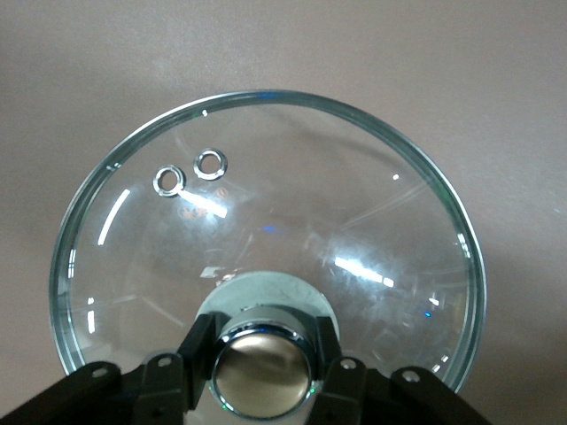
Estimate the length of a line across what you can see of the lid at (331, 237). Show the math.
Physical size ≈ 21.7 cm
Opposite edges: (61, 226), (477, 244)
Size in pixels = √((477 − 61)² + (244 − 226)²) = 416 px
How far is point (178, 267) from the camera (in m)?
0.24
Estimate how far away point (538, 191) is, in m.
0.27
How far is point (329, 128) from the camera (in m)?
0.25
